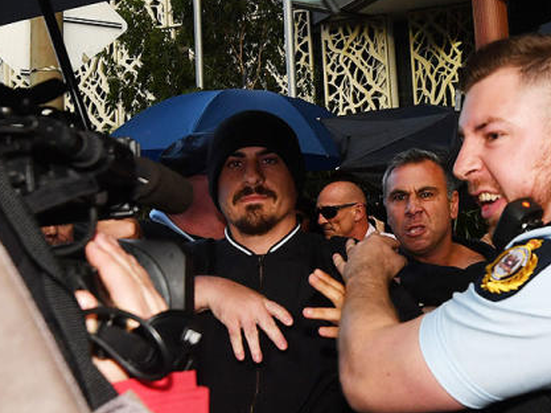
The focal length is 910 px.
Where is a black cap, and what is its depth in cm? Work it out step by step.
Pixel: (254, 138)
Endpoints: (208, 151), (297, 139)
Size in the image = √((297 − 208)² + (151 − 139)²) = 90 px
Actual size ≈ 18.2 cm
Distance from the camera = focal length × actual size ÷ size in the image = 910 × 18.2 ÷ 90 = 184.0 cm
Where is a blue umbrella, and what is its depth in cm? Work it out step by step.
Pixel: (222, 109)
Endpoints: (124, 122), (333, 138)
Size in the image = √((333 − 124)² + (138 − 122)²) = 210 px
Actual size ≈ 78.7 cm
Distance from the camera = focal length × actual size ÷ size in the image = 910 × 78.7 ÷ 210 = 341.0 cm
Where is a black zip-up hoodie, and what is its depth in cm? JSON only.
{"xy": [282, 407], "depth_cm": 159.7}
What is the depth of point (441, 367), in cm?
111.1
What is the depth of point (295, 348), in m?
1.638
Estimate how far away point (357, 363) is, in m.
1.178
